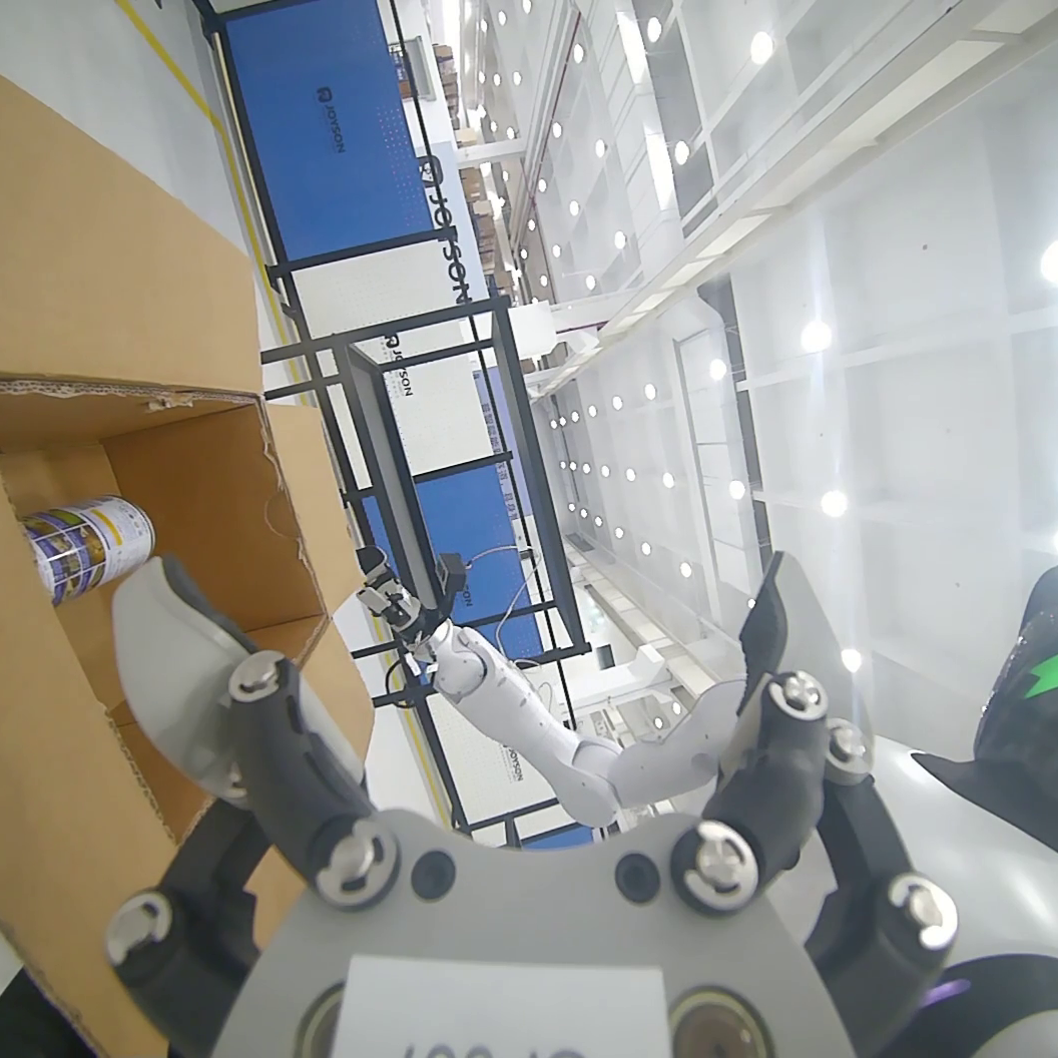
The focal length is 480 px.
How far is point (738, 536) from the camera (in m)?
5.763
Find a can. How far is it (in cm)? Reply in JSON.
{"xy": [88, 545], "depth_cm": 31.2}
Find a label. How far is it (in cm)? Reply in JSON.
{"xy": [404, 1008], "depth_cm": 4.8}
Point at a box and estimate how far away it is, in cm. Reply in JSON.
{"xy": [106, 314], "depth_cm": 23.6}
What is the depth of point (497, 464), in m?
3.106
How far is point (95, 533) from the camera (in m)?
0.320
